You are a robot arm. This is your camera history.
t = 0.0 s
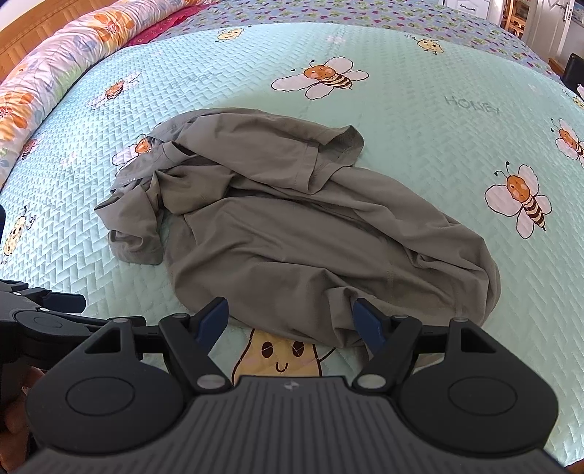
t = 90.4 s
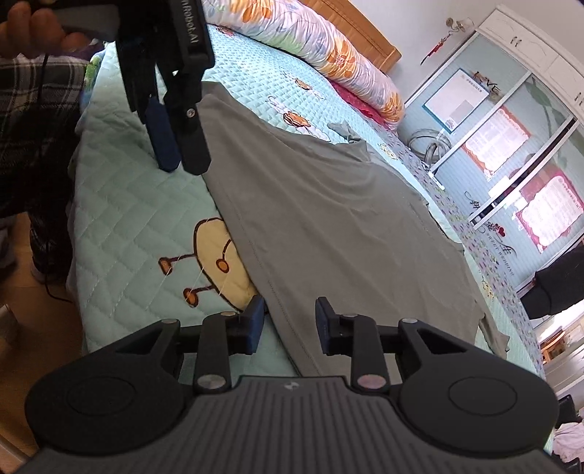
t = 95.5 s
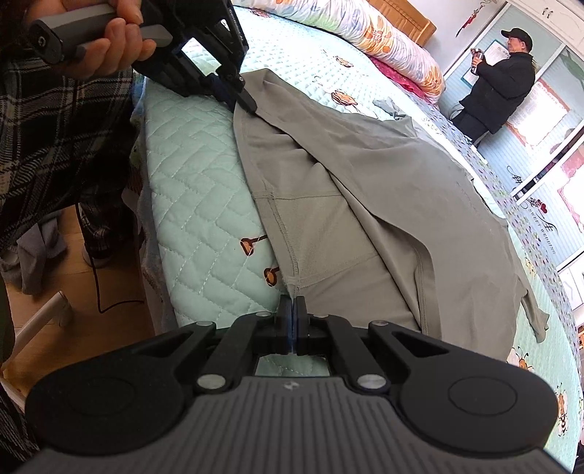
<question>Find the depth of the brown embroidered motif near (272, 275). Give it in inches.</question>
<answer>6.6 inches.</answer>
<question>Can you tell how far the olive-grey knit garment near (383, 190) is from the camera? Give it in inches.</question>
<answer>11.7 inches.</answer>
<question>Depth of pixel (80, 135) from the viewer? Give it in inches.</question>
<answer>8.1 inches.</answer>
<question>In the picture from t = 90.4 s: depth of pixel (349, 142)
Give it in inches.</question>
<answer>23.8 inches.</answer>
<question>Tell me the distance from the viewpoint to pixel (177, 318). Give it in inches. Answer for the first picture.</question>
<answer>3.6 inches.</answer>
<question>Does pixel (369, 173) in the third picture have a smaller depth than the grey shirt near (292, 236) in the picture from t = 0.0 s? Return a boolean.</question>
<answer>False</answer>
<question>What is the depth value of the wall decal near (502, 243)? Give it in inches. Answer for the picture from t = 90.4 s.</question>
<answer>72.2 inches.</answer>
